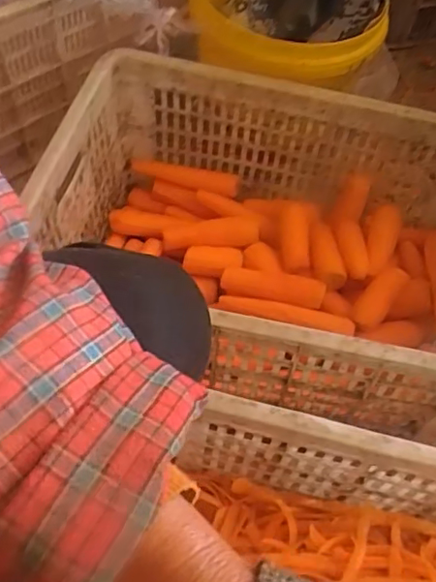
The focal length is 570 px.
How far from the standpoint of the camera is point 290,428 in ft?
1.49

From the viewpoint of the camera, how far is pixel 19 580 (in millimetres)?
180

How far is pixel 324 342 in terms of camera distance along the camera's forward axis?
493 millimetres

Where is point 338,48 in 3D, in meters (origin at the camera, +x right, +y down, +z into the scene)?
(0.149, -0.298, 0.692)

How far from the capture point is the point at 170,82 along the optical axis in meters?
0.68

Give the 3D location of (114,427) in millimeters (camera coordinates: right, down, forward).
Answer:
(-37, 49, 206)

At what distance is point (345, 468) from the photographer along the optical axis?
499 millimetres

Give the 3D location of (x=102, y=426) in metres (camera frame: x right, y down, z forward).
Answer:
(-0.041, 0.048, 0.204)

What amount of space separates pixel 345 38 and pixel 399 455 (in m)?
0.51

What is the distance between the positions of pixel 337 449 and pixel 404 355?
10.2 centimetres

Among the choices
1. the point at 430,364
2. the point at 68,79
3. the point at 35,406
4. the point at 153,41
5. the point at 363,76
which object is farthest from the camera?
the point at 363,76

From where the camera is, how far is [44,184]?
0.57 metres

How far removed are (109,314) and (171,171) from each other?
564 millimetres

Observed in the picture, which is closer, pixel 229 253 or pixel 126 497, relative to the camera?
pixel 126 497

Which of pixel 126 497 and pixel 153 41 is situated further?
pixel 153 41

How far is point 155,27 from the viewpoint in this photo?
0.72m

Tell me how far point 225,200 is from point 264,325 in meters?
0.33

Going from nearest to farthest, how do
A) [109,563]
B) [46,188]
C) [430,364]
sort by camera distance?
[109,563], [430,364], [46,188]

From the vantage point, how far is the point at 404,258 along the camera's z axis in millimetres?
752

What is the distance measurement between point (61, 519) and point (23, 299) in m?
0.09

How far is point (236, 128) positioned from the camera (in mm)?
714

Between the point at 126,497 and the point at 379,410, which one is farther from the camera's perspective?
the point at 379,410

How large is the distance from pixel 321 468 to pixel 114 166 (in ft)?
1.57
